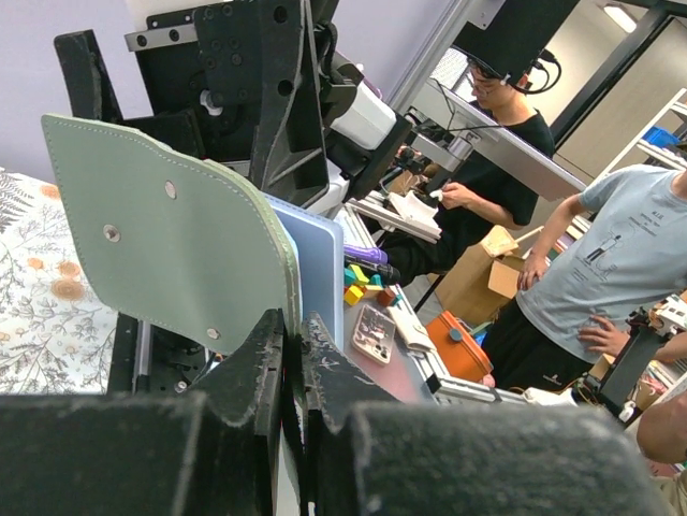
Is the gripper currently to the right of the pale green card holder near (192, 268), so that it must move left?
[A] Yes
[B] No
A

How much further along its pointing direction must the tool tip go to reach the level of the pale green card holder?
0.8 inches.

